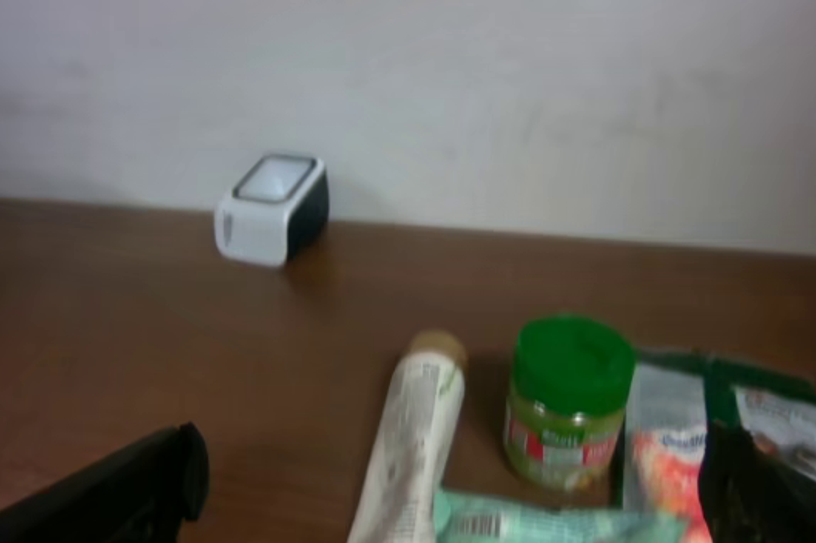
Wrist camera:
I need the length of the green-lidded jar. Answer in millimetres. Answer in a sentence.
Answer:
The actual length of the green-lidded jar is close to 100 mm.
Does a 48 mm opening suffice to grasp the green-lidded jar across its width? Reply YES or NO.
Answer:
NO
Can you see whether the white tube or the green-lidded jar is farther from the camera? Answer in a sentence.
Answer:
Comparing the green-lidded jar and the white tube, the more distant object is the green-lidded jar.
